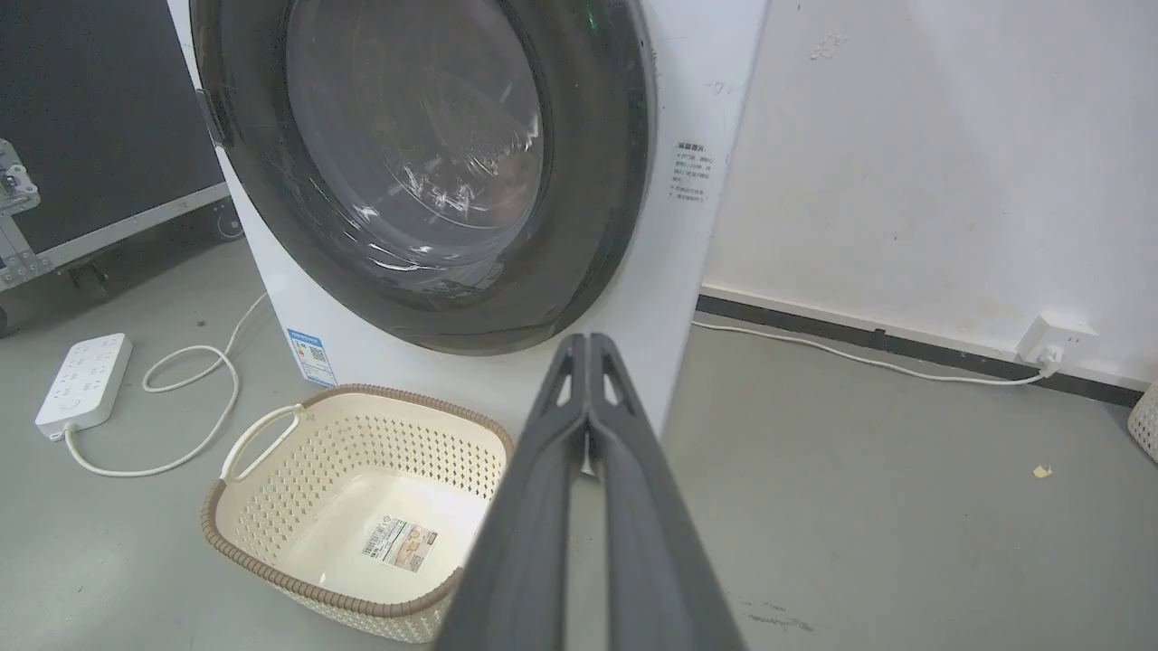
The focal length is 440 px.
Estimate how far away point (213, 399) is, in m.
0.754
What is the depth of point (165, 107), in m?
0.959
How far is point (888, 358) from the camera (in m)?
0.920
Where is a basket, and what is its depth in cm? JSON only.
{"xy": [347, 516], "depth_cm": 58.9}
